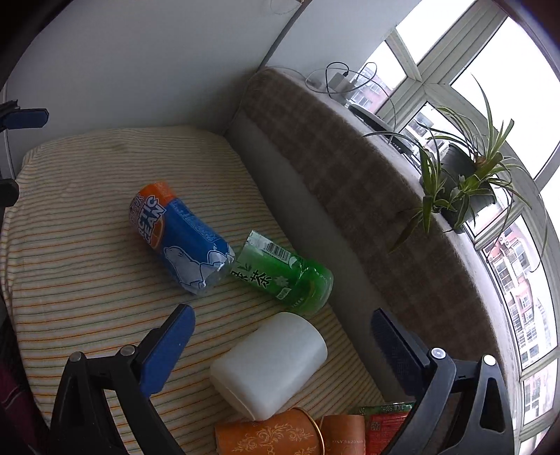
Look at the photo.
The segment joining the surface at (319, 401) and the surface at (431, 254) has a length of 23.9 centimeters.
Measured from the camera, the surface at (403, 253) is 26.5 centimeters away.
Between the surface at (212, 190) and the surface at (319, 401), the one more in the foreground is the surface at (319, 401).
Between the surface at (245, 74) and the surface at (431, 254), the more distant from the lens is the surface at (245, 74).
